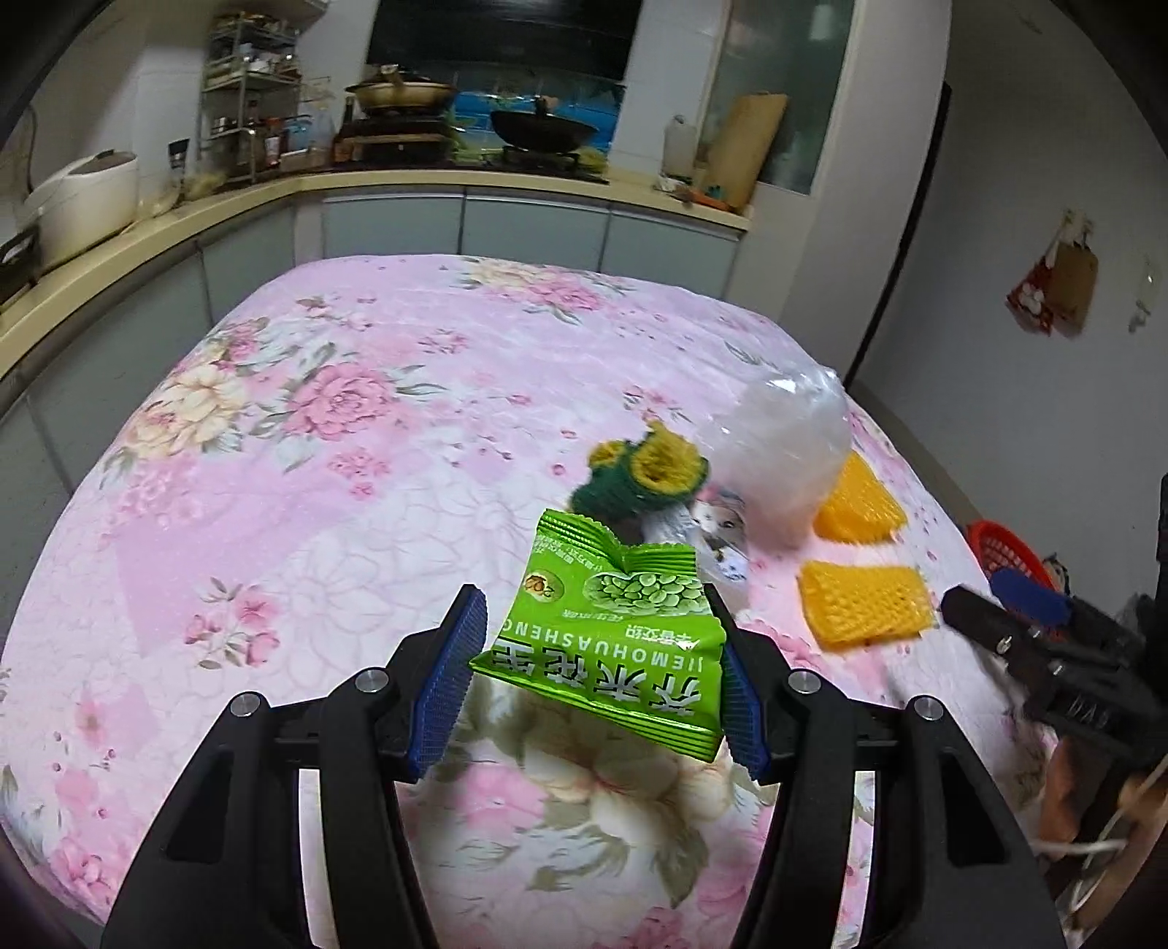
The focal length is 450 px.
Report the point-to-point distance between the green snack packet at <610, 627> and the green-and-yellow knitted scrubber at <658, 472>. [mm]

Approximately 95 mm.

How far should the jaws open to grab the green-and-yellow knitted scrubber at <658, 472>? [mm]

Approximately 28 mm.

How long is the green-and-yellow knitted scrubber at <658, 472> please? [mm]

Approximately 55 mm.

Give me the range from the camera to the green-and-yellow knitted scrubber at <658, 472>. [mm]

Approximately 178 mm.

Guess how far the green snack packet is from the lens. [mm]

Approximately 93 mm.

